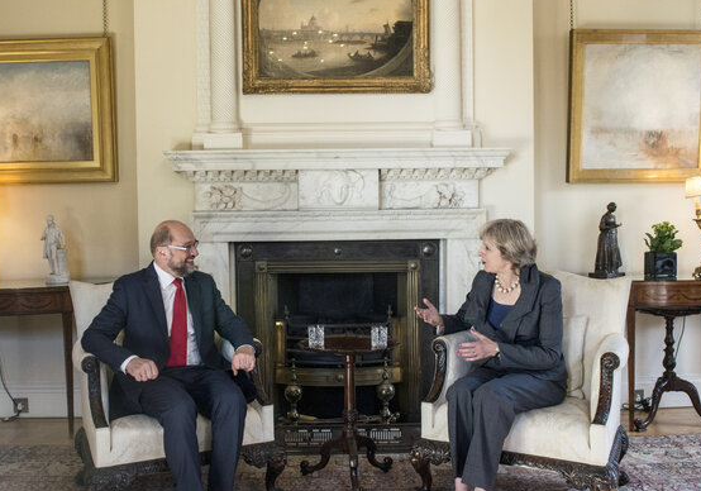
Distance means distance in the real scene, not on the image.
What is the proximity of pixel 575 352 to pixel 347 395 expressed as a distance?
1.11m

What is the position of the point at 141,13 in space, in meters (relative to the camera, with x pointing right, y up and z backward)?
(-1.24, 1.38, -4.47)

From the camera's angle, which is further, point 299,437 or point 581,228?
point 581,228

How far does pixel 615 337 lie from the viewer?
335 centimetres

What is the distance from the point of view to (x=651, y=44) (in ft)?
16.6

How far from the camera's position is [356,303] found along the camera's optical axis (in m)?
4.88

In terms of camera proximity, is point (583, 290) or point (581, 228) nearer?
point (583, 290)

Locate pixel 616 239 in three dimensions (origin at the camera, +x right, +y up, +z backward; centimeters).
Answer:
(166, 4, -477)

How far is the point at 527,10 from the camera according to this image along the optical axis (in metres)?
4.60

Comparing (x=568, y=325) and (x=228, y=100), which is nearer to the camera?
(x=568, y=325)

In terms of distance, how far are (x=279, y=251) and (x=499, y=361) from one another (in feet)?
5.57

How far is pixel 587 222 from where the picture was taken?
5.12 m

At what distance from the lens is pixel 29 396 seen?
16.4 ft

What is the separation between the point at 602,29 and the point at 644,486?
9.68 feet

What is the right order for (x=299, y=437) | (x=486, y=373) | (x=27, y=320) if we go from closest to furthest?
(x=486, y=373) < (x=299, y=437) < (x=27, y=320)

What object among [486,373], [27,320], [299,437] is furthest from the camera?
[27,320]

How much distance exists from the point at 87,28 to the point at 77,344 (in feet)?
8.05

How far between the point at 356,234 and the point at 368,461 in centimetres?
133

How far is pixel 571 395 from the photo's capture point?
11.7 feet

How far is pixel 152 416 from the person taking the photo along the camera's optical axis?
125 inches

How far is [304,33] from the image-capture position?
15.0 ft

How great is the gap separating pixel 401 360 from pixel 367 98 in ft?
5.31

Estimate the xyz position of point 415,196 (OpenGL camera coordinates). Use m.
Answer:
(0.39, 0.29, -4.54)
